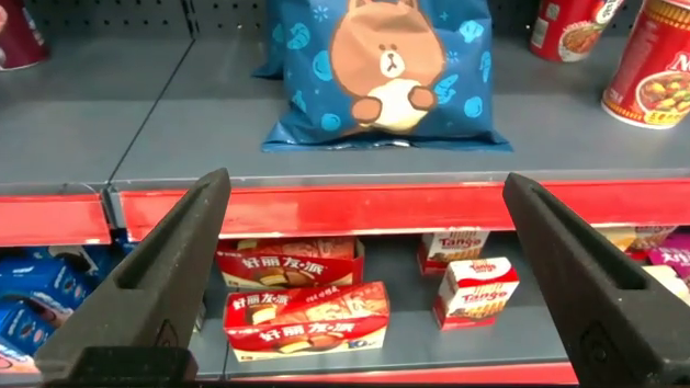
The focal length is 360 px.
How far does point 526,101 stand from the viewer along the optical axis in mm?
381

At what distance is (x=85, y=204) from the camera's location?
0.905ft

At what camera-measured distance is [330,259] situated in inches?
24.15

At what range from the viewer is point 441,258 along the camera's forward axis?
27.01 inches

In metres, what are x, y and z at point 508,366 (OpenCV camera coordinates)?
(0.273, 0.288, 0.595)

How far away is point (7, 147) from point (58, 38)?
0.243m

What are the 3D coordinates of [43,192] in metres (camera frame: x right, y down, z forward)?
(-0.233, -0.001, 0.276)

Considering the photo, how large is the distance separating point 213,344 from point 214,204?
59.4 cm

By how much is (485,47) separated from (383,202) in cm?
14.5

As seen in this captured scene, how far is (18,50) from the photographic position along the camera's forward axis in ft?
1.311

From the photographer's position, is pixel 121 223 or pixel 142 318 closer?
pixel 142 318

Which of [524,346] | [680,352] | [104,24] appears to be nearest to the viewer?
[680,352]

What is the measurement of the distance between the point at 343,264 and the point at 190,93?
0.370 metres

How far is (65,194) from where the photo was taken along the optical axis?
0.278 m

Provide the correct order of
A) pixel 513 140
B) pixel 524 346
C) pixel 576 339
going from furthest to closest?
pixel 524 346 → pixel 513 140 → pixel 576 339

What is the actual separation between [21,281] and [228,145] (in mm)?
475

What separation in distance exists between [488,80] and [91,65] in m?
0.437

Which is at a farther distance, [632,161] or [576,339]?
[632,161]

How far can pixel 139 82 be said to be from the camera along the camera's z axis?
0.392m

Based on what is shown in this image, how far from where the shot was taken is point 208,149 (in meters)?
0.312

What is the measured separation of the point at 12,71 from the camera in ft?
1.326

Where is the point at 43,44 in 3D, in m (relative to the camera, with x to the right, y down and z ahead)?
(-0.358, -0.178, 0.424)

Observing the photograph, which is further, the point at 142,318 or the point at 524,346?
the point at 524,346
